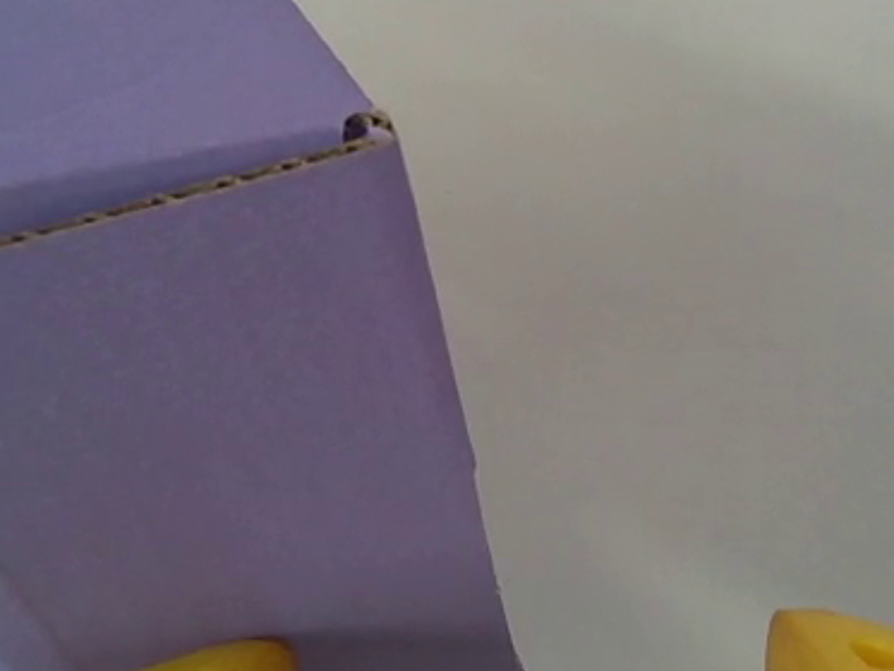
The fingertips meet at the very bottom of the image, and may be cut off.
move to the paper box @ x=106, y=343 in tool frame: Left 0.03 meters, up 0.04 meters, back 0.01 meters
